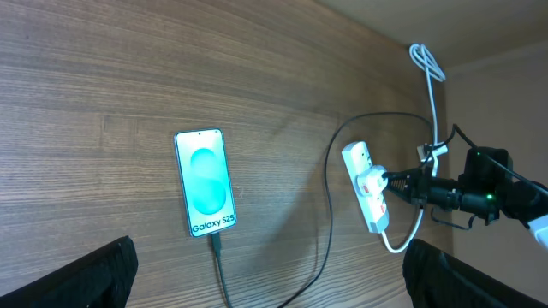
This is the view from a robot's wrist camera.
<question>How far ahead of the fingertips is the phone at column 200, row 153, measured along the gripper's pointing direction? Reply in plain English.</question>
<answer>Along the gripper's pointing direction, the phone at column 200, row 153 lies ahead of the fingertips by 10.8 inches.</answer>
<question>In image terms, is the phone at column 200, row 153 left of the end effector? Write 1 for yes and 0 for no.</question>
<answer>1</answer>
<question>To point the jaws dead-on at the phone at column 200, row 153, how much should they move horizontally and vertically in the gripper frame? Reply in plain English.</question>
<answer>In the gripper's own frame, pointing the fingers straight at the phone at column 200, row 153 calls for a shift of 4.0 inches left and 3.8 inches down.</answer>
